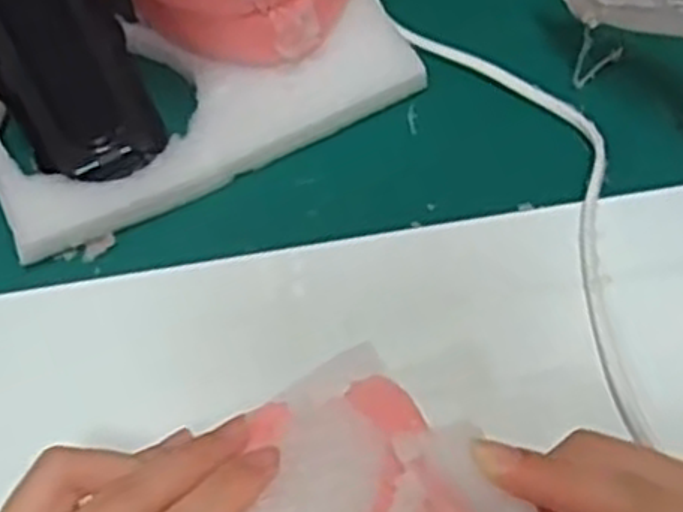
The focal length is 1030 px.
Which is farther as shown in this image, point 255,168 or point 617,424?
point 255,168

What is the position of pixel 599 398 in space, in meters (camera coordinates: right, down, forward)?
(0.088, 0.049, 0.352)

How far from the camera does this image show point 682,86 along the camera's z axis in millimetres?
433

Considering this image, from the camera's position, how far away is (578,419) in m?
0.349

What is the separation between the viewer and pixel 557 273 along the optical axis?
0.379 metres

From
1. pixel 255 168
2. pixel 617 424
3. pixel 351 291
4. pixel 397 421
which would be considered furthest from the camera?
pixel 255 168

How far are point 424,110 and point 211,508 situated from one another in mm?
218

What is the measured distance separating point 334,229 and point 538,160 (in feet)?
0.288

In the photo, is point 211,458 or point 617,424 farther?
point 617,424

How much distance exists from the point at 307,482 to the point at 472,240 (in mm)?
146

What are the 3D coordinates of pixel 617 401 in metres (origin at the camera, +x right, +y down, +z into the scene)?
(0.094, 0.049, 0.350)

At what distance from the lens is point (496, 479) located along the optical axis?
242mm

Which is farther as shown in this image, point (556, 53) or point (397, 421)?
point (556, 53)

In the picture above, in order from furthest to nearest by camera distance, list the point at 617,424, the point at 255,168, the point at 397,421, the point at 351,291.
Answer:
the point at 255,168, the point at 351,291, the point at 617,424, the point at 397,421

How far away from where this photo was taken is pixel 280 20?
41.1cm

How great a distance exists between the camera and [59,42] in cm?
41.7

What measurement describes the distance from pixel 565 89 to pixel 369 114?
0.281 ft

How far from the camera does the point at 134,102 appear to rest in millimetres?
428

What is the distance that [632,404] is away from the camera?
0.349m

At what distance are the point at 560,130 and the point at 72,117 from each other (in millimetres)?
201

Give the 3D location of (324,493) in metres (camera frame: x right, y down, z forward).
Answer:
(-0.004, 0.060, 0.267)

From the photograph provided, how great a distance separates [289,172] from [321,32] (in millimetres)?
61

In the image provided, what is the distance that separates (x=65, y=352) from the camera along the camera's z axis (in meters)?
0.371
